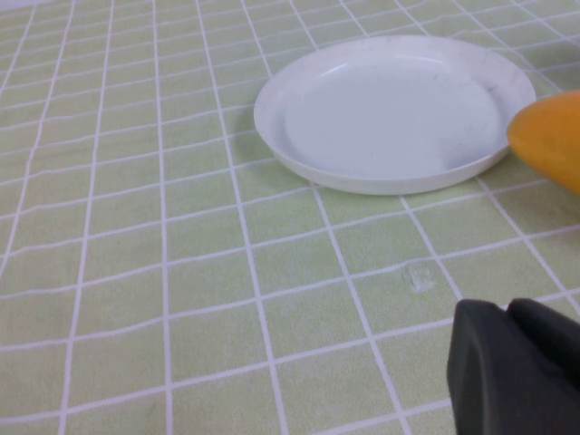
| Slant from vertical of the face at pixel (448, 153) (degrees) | 89° |
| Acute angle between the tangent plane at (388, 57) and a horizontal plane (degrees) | 24° |
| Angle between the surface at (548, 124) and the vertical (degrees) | 49° |
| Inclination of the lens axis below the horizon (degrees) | 41° |
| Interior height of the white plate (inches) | 0.8 in |
